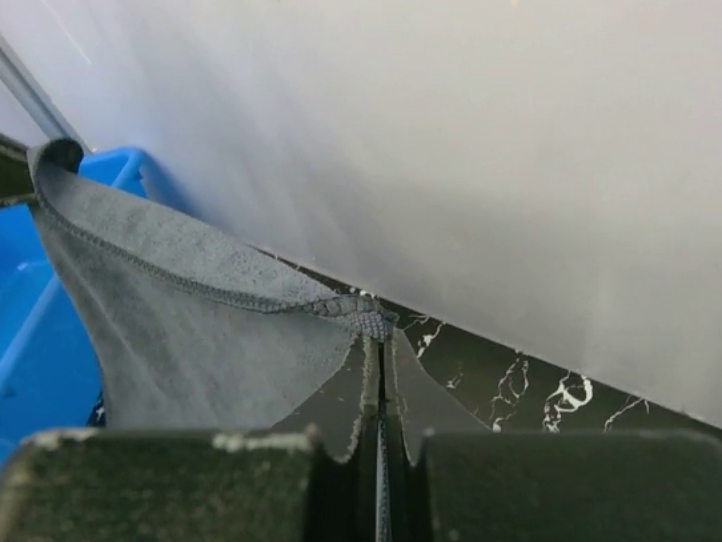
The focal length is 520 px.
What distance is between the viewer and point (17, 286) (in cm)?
73.3

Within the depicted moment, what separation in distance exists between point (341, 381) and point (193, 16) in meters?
0.376

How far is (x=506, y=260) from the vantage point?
1.198 feet

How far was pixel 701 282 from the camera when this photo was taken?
0.275 m

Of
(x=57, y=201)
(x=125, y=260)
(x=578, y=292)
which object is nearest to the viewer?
(x=125, y=260)

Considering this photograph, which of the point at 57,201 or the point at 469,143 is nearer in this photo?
the point at 57,201

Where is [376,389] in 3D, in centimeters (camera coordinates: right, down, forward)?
(0.3, 2.2, 9.9)

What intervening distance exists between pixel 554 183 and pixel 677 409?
0.203m

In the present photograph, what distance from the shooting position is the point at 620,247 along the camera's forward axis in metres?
0.293

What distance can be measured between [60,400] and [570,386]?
1.456 ft

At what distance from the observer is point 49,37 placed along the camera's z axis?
579 mm

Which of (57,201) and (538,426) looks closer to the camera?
(57,201)

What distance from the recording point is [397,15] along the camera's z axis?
278 mm

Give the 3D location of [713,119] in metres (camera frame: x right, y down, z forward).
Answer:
(0.151, -0.065, 0.214)

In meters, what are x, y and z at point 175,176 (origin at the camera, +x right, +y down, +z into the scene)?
(-0.225, -0.115, 0.645)

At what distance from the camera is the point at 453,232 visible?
38.0 cm

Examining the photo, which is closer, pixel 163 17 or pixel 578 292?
pixel 578 292

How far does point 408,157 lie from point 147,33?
0.264 meters

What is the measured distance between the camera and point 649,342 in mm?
332

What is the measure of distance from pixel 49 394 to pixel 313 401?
0.465 metres

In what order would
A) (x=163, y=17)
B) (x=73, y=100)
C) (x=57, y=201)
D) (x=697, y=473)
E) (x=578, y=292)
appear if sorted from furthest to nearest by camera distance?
(x=73, y=100)
(x=163, y=17)
(x=578, y=292)
(x=57, y=201)
(x=697, y=473)

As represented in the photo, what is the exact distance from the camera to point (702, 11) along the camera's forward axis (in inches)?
7.48

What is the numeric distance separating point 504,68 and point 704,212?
12.2 cm
